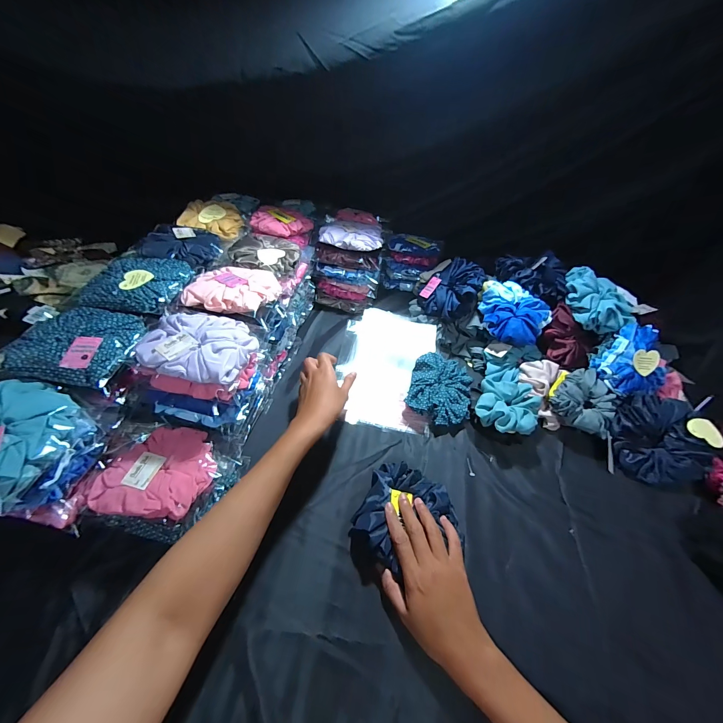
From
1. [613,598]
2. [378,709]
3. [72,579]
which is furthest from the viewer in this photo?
[613,598]

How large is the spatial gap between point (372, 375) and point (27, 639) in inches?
20.03

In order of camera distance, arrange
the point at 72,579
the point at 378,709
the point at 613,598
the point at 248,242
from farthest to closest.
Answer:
the point at 248,242 → the point at 613,598 → the point at 72,579 → the point at 378,709

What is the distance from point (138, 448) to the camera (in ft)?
1.245

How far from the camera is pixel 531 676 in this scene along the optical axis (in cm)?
31.3

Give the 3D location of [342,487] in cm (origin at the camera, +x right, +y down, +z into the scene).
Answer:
(-2.6, 17.8, 44.1)

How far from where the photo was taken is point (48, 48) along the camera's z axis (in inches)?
27.42

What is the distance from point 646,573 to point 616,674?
0.435 ft

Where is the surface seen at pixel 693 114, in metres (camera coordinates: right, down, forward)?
(0.581, -0.432, 0.544)

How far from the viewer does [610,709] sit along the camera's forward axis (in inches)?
12.12

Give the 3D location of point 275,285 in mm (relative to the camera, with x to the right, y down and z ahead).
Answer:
(-133, -118, 482)

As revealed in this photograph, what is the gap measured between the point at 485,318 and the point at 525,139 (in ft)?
1.272

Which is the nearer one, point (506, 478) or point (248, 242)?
point (506, 478)

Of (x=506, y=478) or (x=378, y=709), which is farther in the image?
(x=506, y=478)

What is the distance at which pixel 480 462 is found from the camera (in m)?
0.479

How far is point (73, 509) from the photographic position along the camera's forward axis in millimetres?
346

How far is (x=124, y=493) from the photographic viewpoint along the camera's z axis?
1.135ft

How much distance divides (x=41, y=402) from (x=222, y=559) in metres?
0.254

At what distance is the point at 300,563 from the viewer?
14.73 inches

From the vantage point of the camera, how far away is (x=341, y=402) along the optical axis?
43.5cm

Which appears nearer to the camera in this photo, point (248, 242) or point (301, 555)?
point (301, 555)
